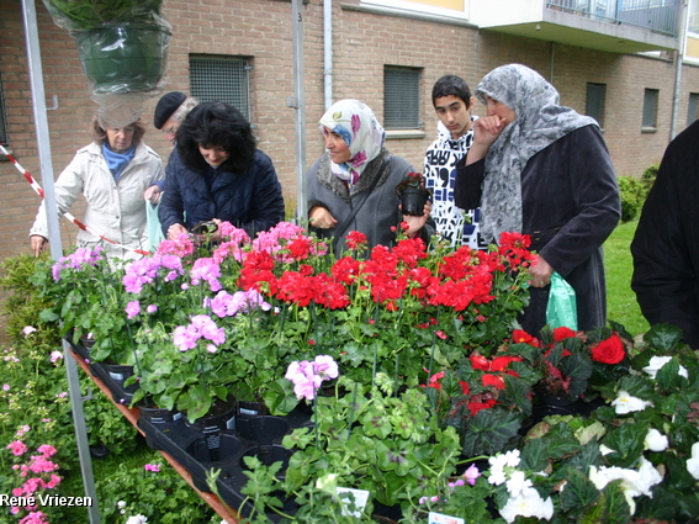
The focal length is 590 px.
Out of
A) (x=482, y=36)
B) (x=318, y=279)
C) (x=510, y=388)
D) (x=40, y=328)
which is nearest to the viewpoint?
(x=510, y=388)

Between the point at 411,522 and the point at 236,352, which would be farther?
the point at 236,352

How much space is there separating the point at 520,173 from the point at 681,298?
837 millimetres

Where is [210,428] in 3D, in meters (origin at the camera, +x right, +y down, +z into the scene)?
(-0.35, 0.41, 1.48)

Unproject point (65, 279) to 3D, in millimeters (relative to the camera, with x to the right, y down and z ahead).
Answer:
(-1055, 64, 2230)

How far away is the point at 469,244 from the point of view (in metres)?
2.78

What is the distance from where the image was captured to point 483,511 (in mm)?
956

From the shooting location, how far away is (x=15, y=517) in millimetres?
2290

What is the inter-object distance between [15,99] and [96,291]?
4.08 meters

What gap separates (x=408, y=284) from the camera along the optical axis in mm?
1533

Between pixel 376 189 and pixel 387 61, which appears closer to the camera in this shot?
pixel 376 189

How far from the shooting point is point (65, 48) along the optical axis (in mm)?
5635

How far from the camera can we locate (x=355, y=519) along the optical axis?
0.99 meters

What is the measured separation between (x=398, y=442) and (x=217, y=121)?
200cm

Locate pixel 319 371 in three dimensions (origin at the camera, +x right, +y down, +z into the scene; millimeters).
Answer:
(-61, 227, 1226)

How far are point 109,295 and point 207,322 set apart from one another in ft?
2.69

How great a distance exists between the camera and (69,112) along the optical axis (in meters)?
5.77

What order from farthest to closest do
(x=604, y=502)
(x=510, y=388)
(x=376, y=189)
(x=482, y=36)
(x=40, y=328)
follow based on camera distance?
(x=482, y=36) → (x=40, y=328) → (x=376, y=189) → (x=510, y=388) → (x=604, y=502)

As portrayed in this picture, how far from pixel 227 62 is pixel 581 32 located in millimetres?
7182

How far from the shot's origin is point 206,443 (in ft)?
4.70

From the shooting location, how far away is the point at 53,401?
10.4 ft

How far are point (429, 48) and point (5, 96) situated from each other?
237 inches

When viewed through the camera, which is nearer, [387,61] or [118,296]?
[118,296]
